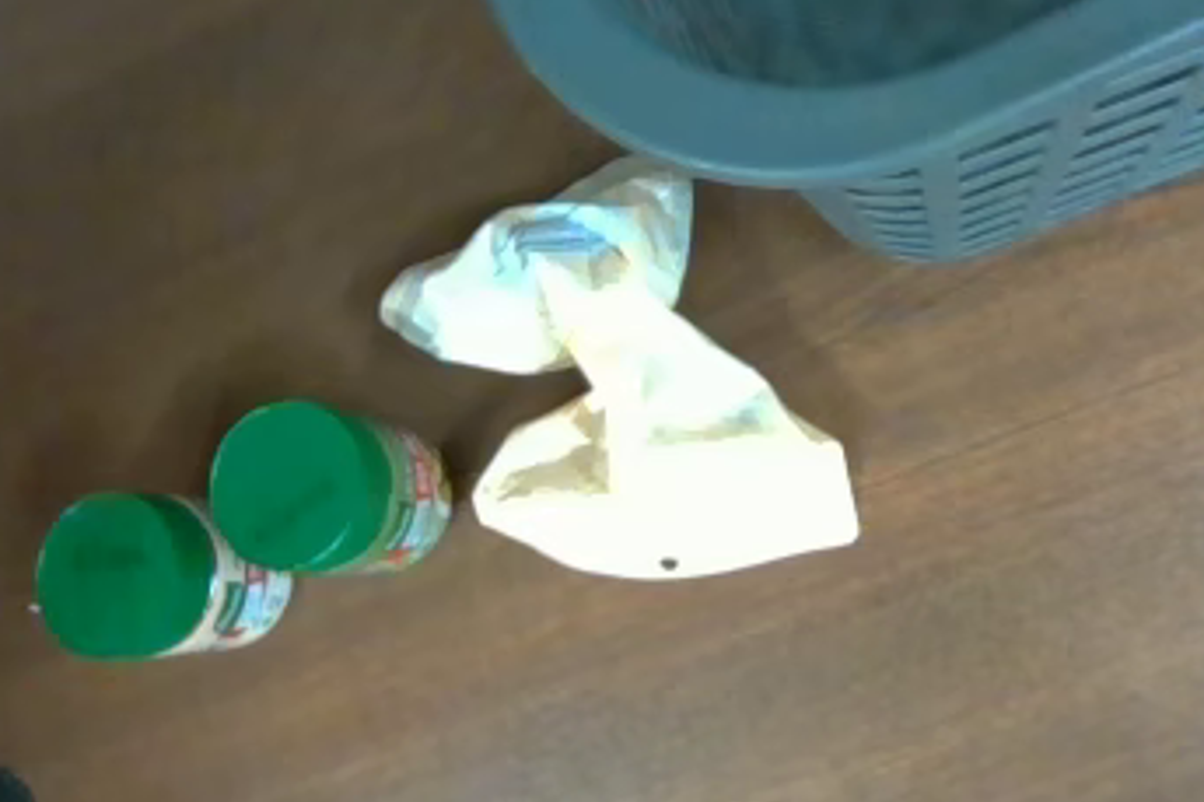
Sorting detections by x descending, would the green-lidded jar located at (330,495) come before or after an object sitting exactly at the image centre? Answer: after
A hand reaching in from which edge of the photo is more likely to knock the green-lidded jar, right or left? Answer: left
